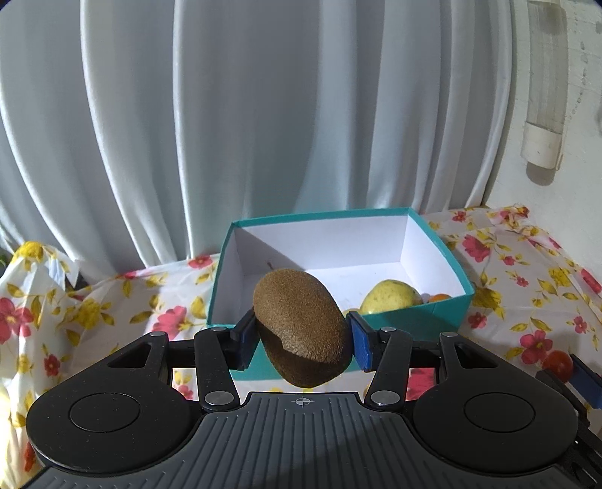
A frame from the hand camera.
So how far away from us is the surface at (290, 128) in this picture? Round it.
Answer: 43 cm.
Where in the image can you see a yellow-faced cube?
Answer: I don't see any yellow-faced cube in this image.
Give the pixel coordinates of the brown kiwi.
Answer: (301, 327)
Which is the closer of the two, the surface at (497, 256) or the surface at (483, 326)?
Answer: The surface at (483, 326).
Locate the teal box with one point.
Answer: (414, 320)
